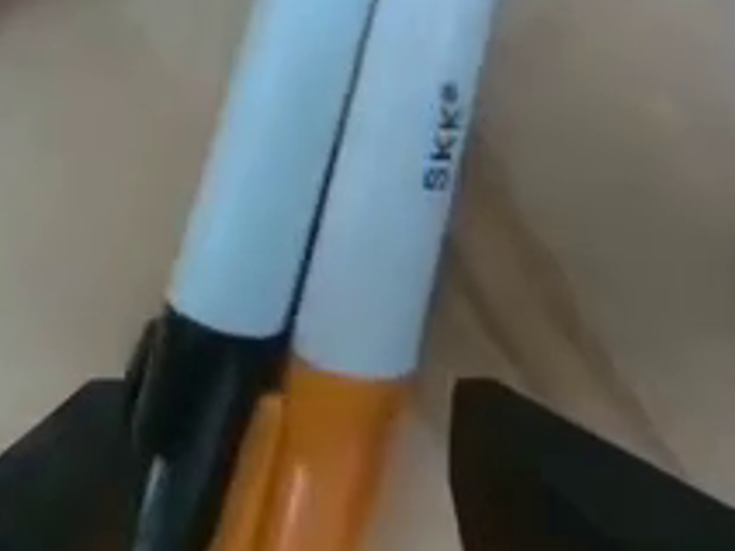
Given the spot at (459, 164) and the spot at (663, 542), return the one closer to the camera.
The spot at (663, 542)
distance from camera to the spot at (715, 476)? No need to be exact.
12 cm
What's the range from the camera to the spot at (26, 161)? No need to be exact.
12 cm
What is the depth value of the spot at (348, 22)? No need to be exact.
10 cm
Is the spot at (50, 365) more than 6 cm from where the picture was taken?
Yes
How much distance separates the camera from the spot at (448, 199)? No need to be exact.
11 cm
How long would a straight line from the spot at (26, 161) to the spot at (348, 22) be? No need to be exact.
4 cm
